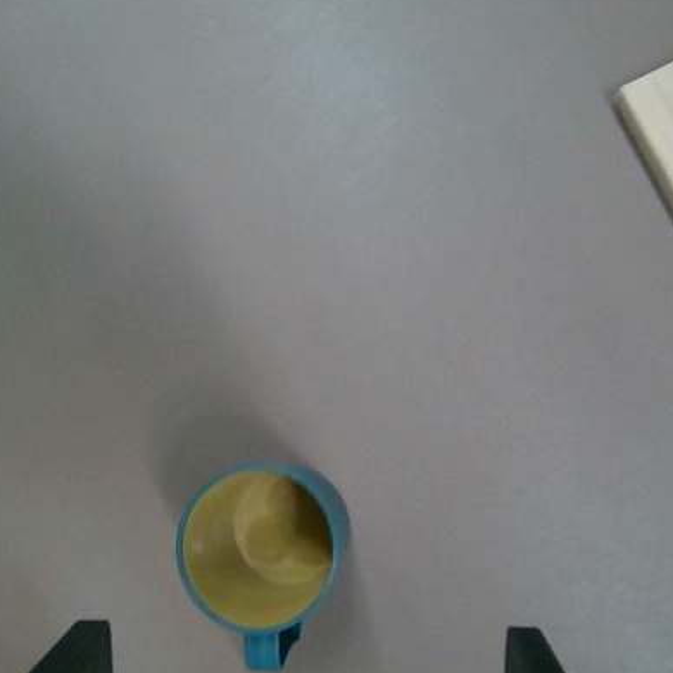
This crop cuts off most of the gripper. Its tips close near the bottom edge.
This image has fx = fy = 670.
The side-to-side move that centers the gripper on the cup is five centimetres left.
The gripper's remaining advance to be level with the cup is twenty-five centimetres.
